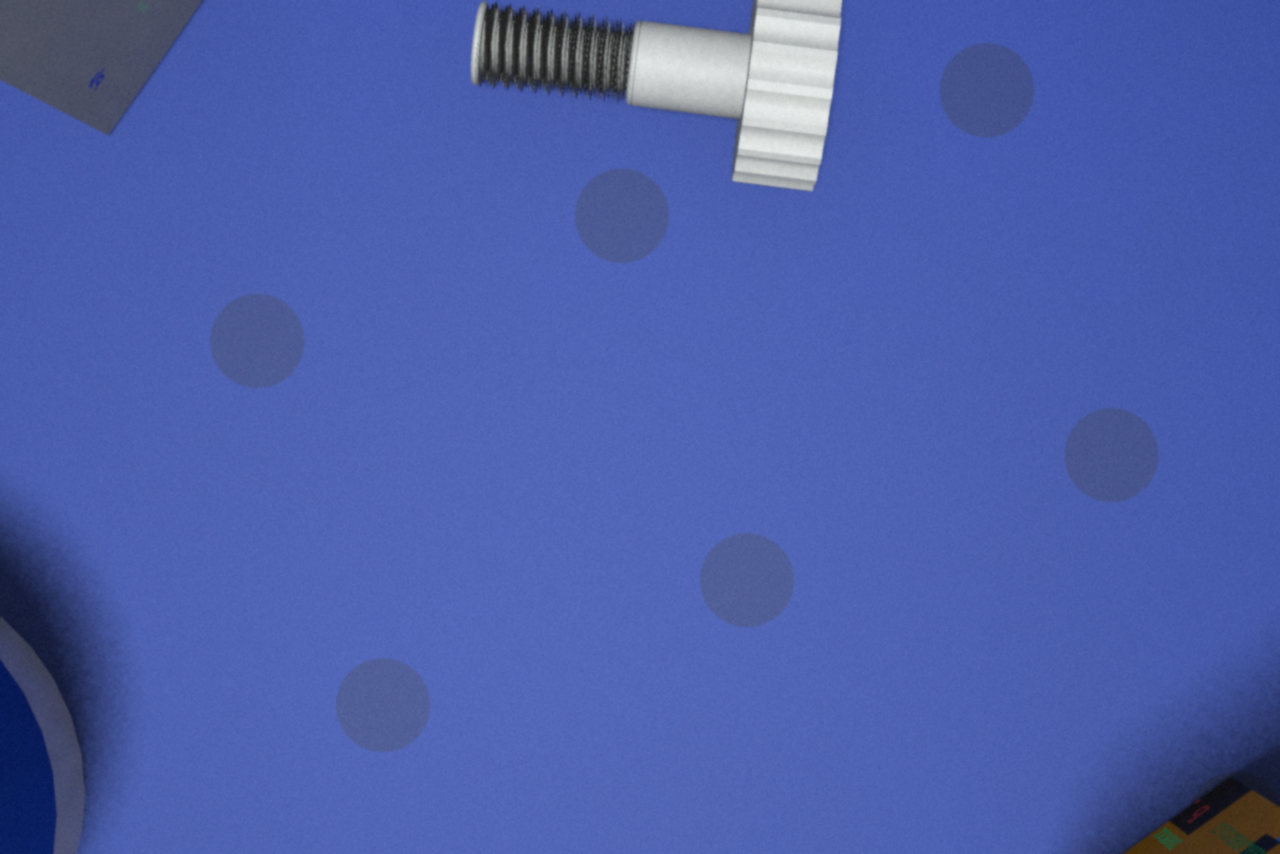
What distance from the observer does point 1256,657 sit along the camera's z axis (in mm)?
305

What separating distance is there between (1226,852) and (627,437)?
0.100 m

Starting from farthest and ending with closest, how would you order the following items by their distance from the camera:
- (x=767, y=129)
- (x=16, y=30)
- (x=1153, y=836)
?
(x=1153, y=836) → (x=767, y=129) → (x=16, y=30)

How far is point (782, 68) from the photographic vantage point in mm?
276

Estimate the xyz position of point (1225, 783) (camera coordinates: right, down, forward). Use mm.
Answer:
(84, 51, 303)

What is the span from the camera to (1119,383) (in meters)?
0.305

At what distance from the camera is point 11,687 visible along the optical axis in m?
0.287

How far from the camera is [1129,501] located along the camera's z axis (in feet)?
1.000

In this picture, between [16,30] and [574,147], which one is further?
[574,147]

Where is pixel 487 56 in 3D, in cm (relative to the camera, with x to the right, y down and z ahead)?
(-2.1, -5.0, 28.5)

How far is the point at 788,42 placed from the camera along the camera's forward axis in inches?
10.87

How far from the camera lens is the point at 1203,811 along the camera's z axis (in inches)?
11.75

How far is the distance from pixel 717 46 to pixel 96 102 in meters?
0.086

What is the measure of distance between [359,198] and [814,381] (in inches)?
2.79

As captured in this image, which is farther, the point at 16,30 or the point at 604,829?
the point at 604,829

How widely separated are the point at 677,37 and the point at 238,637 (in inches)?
4.19

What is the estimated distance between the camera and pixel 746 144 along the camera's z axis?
281 millimetres
